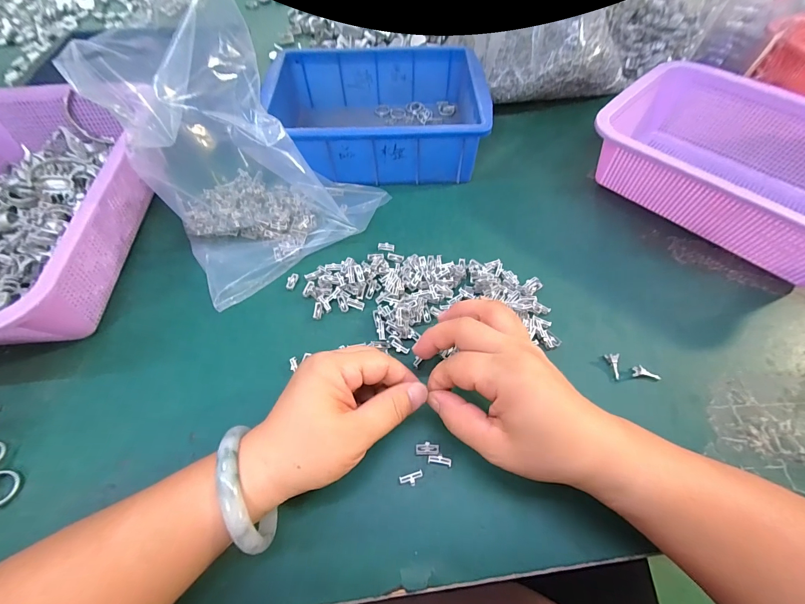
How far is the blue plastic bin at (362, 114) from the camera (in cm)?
40.3
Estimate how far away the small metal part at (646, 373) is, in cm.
27.2
